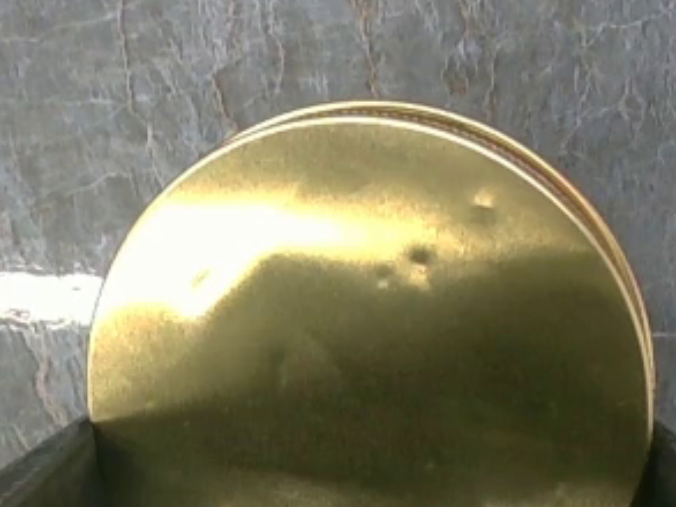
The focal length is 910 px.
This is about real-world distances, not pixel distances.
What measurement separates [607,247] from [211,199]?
0.182ft

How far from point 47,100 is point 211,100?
0.120ft

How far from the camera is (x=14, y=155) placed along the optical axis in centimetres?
20.8

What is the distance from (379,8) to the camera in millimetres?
201

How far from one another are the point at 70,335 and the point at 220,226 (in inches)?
4.08

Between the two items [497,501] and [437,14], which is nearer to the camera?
[497,501]

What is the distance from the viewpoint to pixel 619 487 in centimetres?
12.1

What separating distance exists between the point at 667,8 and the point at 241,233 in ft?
0.408

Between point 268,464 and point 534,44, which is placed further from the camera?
point 534,44

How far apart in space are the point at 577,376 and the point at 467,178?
3.1 centimetres

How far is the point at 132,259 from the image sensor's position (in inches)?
5.01

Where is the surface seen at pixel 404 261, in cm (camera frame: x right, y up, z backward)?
(0.9, -0.1, -12.1)

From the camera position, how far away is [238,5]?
202 millimetres

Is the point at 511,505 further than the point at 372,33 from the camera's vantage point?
No

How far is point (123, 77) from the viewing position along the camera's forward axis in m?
0.205

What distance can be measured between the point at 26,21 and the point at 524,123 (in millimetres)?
112

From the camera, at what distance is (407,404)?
123 millimetres

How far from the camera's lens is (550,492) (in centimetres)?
12.2

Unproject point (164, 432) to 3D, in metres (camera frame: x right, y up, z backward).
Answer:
(-0.025, -0.026, -0.130)

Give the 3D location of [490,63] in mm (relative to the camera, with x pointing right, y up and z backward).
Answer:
(34, 42, -201)

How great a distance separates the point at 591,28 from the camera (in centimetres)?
19.9
